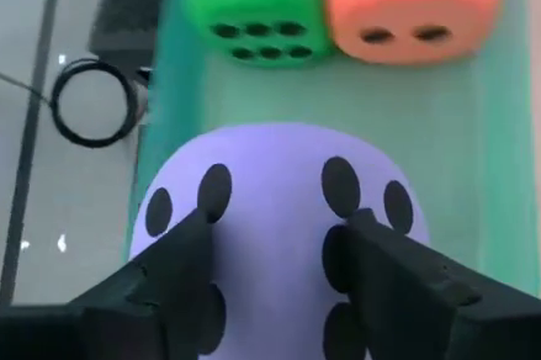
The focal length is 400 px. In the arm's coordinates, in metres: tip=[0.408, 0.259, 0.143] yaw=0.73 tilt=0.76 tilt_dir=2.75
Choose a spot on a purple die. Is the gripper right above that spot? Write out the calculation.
Purple die: pixel (272, 194)
Going straight down, the gripper lands at: (276, 222)
Error right in the image ~ 0.003 m
Error up in the image ~ 0.005 m
Image right, in the arm's axes = (cos(yaw), sin(yaw)) = (cos(0.73), sin(0.73)) = (0.745, 0.667)
Image up, in the arm's axes = (-sin(yaw), cos(yaw)) = (-0.667, 0.745)
Move = error right * image right + error up * image up = 0.003 * (0.745, 0.667) + 0.005 * (-0.667, 0.745) = (-0.001, 0.006) m
New position = tip + move = (0.408, 0.259) + (-0.001, 0.006) = (0.407, 0.265) m
Distance to move = sqrt((-0.001)**2 + 0.006**2) = 0.006 m
Lined up (within 0.02 m)? 0.006 < 0.02, so yes
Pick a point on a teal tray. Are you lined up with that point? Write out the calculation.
Teal tray: pixel (483, 149)
Going straight down, the gripper lands at: (276, 222)
Error right in the image ~ 0.076 m
Error up in the image ~ 0.052 m
Image right, in the arm's axes = (cos(yaw), sin(yaw)) = (cos(0.73), sin(0.73)) = (0.745, 0.667)
Image up, in the arm's axes = (-sin(yaw), cos(yaw)) = (-0.667, 0.745)
Move = error right * image right + error up * image up = 0.076 * (0.745, 0.667) + 0.052 * (-0.667, 0.745) = (0.022, 0.089) m
New position = tip + move = (0.408, 0.259) + (0.022, 0.089) = (0.430, 0.348) m
Distance to move = sqrt(0.022**2 + 0.089**2) = 0.092 m
Lined up (within 0.02 m)? 0.092 >= 0.02, so no
